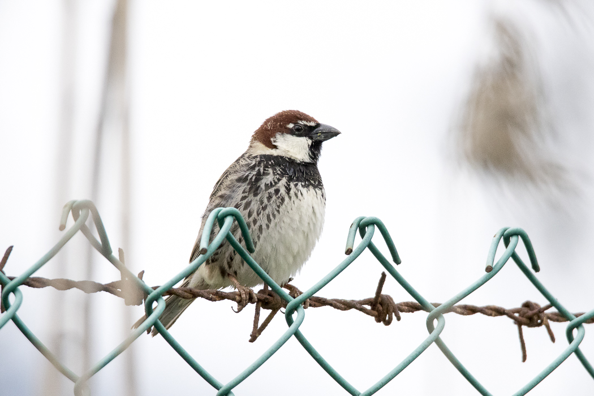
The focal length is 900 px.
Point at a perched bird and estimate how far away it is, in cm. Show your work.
Pixel: (265, 207)
Edges: (154, 334), (315, 120)
Apparent size = √((315 − 154)² + (334 − 120)²) = 268 px
Physical size ≈ 12.3 cm
Distance = focal length × physical size / apparent size = 900 × 12.3 / 268 = 41.3 cm
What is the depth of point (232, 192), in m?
0.415
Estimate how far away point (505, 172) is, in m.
0.352
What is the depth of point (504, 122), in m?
0.355
